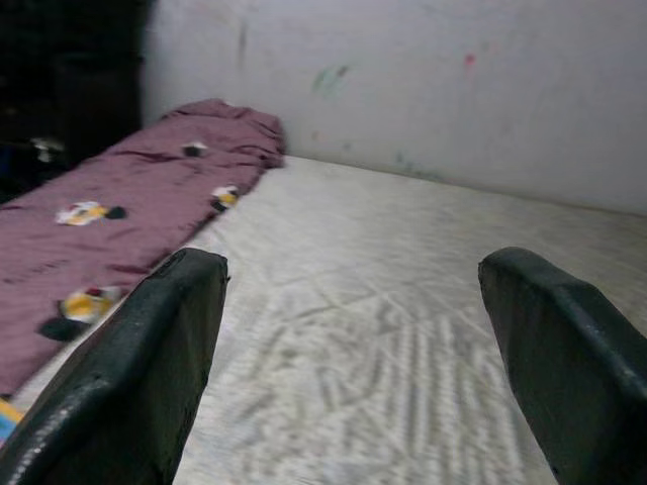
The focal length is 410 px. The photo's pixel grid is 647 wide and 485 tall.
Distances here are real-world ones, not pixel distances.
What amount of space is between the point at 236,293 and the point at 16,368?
1.039 feet

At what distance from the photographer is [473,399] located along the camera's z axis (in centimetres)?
57.6

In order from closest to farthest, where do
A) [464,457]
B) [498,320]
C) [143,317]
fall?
[143,317]
[498,320]
[464,457]

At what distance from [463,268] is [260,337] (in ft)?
1.580

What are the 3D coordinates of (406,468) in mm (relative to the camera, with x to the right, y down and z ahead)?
(96, 265, 475)

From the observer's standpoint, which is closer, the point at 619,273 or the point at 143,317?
the point at 143,317

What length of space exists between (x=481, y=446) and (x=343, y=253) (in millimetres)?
467

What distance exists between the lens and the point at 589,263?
974 mm

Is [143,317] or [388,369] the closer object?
[143,317]

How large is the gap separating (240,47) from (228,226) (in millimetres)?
717

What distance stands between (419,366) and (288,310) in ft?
0.749

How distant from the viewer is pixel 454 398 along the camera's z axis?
0.574m

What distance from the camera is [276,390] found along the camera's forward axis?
1.813 feet

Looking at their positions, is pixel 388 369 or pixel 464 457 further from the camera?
pixel 388 369

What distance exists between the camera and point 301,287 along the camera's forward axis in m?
0.763

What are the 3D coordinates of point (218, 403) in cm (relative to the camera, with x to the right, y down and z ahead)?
(-13.3, 21.1, 52.5)

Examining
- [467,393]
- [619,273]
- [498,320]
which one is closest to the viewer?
[498,320]

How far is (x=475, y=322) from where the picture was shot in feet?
2.394

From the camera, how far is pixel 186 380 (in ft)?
0.253

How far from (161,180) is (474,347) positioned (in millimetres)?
834

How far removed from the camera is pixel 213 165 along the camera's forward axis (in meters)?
1.163

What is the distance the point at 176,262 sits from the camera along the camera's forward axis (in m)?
0.086

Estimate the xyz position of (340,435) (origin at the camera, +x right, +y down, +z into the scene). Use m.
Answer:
(0.020, 0.241, 0.503)
